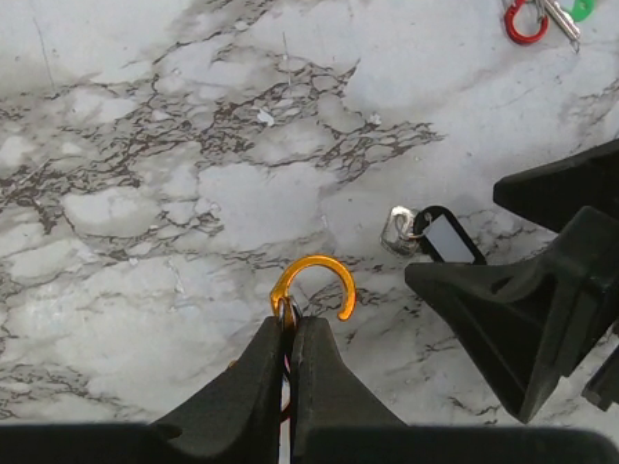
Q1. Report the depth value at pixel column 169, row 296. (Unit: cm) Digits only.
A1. 24

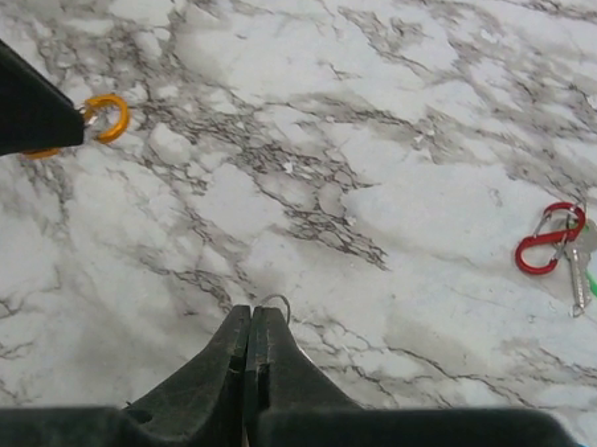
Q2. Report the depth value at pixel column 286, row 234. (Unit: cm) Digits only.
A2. 31

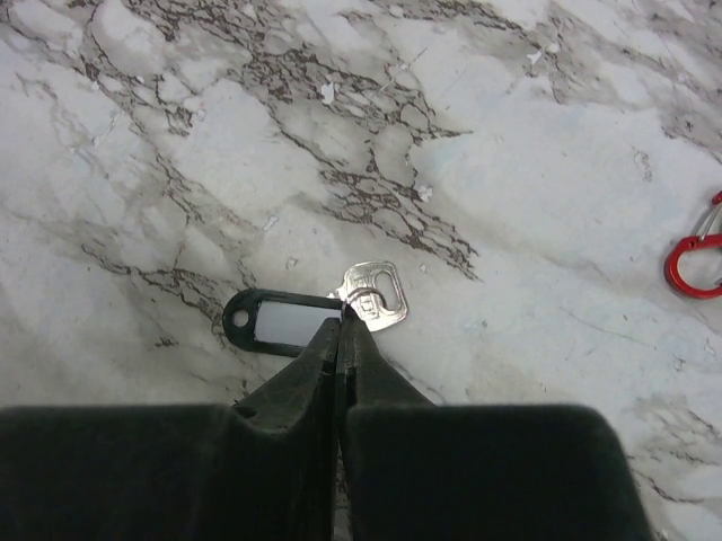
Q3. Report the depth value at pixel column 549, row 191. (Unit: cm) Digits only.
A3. 17

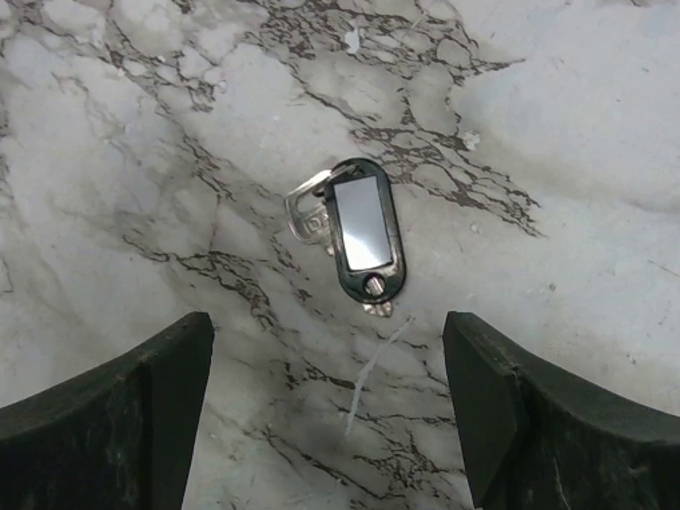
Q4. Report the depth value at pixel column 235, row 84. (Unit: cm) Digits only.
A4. 19

